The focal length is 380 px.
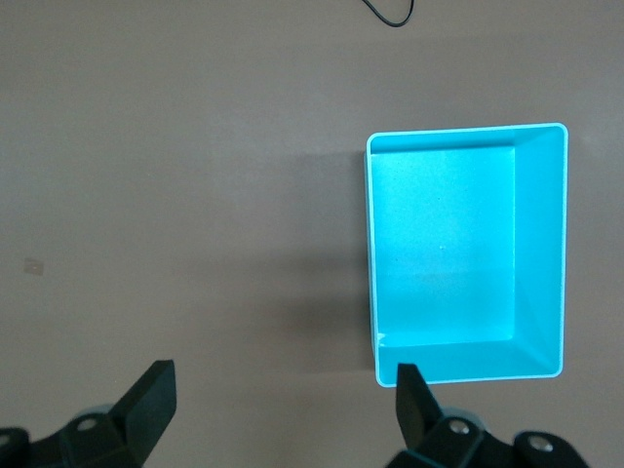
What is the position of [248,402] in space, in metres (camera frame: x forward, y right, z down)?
(0.595, -0.105, 0.264)

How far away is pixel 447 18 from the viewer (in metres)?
0.529

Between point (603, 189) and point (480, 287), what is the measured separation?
0.231 m

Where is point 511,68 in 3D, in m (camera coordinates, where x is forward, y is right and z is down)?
(0.537, 0.283, -0.240)

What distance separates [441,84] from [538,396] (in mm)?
506

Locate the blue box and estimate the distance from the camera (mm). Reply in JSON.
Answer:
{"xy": [467, 132], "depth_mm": 456}

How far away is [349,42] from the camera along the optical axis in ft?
1.750

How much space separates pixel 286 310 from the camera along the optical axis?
0.578 metres

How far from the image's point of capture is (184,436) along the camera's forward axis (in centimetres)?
60.2

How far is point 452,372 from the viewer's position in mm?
502

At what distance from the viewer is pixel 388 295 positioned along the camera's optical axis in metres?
0.573

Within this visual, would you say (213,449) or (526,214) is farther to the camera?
(213,449)

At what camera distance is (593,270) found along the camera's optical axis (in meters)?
0.569

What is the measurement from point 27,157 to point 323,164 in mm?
437

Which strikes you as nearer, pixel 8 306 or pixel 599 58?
pixel 599 58

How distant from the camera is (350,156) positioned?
55.1 cm

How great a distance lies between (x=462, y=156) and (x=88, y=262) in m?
0.583

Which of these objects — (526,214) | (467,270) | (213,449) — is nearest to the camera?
(526,214)
